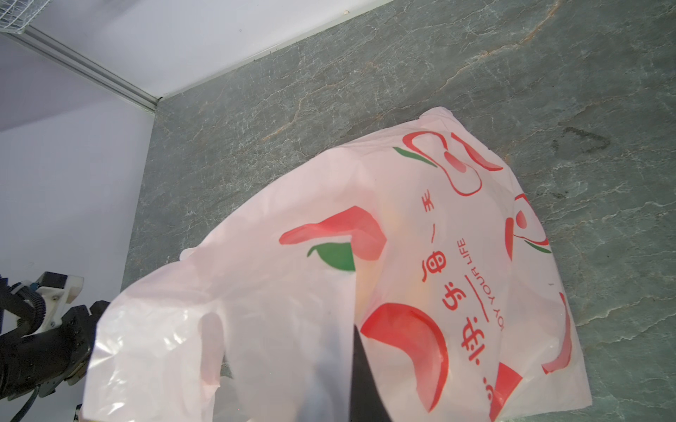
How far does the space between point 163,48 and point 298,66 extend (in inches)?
13.56

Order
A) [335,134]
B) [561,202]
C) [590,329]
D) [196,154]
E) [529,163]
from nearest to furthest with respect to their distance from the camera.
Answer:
[590,329] → [561,202] → [529,163] → [335,134] → [196,154]

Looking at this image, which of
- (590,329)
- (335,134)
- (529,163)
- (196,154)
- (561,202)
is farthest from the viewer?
(196,154)

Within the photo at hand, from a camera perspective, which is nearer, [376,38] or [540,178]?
[540,178]

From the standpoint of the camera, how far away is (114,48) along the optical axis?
55.0cm

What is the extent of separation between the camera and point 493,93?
31.5cm

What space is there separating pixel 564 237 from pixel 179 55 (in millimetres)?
787

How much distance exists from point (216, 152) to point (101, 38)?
35.3 cm

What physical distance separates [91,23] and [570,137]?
0.865m

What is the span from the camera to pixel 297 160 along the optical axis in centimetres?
42.4

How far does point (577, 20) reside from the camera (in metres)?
0.293

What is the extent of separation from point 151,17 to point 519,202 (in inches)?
27.99

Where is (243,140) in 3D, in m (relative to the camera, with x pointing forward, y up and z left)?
(0.493, 0.125, 0.203)

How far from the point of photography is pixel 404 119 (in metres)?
0.356

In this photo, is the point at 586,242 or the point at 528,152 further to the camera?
the point at 528,152

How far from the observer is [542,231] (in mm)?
240

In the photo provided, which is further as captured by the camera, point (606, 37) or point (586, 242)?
point (606, 37)

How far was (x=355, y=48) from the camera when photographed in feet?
1.388

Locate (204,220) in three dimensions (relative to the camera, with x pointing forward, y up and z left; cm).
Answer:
(49.2, -3.1, 28.5)

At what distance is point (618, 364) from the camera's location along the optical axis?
0.726 ft

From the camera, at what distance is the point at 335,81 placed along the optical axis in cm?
42.6

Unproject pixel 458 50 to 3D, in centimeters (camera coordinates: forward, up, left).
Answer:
(34.6, 21.0, -17.1)

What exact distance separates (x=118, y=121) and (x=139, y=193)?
195mm
